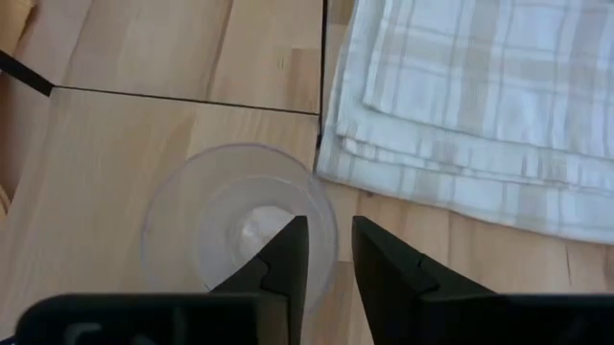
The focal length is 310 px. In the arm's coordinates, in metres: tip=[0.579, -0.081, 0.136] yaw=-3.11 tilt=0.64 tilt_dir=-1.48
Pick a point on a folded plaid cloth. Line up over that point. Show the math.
Folded plaid cloth: at (471, 96)
Where the gripper would land: (327, 246)
Offset right in the image ≈ 0.113 m
Offset up in the image ≈ 0.111 m
Image right, in the arm's axes = (cos(yaw), sin(yaw)) = (cos(-3.11), sin(-3.11)) = (-1.000, -0.032)
Image up, in the arm's axes = (-sin(yaw), cos(yaw)) = (0.032, -1.000)
Move = offset right · image right + offset up · image up = 0.113 · (-1.000, -0.032) + 0.111 · (0.032, -1.000) = (-0.109, -0.115) m
Goal = tip + move = (0.579, -0.081) + (-0.109, -0.115) = (0.470, -0.196) m
Length of the move = √((-0.109)² + (-0.115)²) = 0.158 m
Lined up before the move (within 0.02 m)? 0.158 ≥ 0.02, so no
